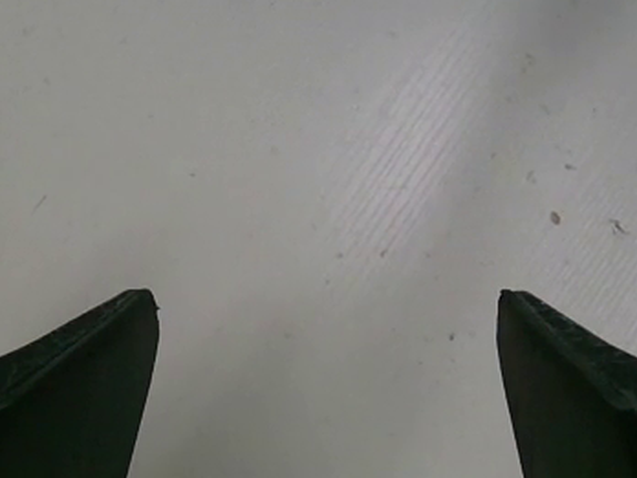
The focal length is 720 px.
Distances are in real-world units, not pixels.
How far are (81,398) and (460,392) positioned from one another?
225 millimetres

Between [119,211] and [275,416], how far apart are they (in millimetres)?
128

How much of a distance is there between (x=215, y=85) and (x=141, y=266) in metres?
0.098

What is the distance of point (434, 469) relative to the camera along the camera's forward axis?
306 millimetres

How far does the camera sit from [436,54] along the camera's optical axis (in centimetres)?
34.5

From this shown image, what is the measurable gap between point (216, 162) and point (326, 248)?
2.82 inches

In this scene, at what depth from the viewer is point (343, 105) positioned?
13.75 inches

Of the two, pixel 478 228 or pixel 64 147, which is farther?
pixel 64 147

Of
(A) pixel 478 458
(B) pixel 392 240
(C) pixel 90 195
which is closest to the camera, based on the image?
(A) pixel 478 458

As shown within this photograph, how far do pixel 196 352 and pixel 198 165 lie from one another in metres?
0.091

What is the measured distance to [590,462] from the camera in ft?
0.301

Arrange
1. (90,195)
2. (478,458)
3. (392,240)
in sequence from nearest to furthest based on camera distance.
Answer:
1. (478,458)
2. (392,240)
3. (90,195)

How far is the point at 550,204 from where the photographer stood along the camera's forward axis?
1.048ft

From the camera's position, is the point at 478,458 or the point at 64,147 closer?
the point at 478,458

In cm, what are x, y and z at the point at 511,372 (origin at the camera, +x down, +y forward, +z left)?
(2.6, 13.6, -3.7)

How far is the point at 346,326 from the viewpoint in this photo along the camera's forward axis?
1.072ft

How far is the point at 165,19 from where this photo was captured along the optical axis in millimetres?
379

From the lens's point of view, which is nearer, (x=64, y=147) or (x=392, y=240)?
(x=392, y=240)

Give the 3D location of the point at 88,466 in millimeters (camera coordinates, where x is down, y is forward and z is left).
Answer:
(36, 116, 37)

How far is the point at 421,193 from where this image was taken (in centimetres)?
33.2

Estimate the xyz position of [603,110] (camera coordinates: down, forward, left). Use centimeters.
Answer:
(-5.9, 32.3, -13.1)

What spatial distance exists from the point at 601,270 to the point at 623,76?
0.092 meters

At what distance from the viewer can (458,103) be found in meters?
0.338
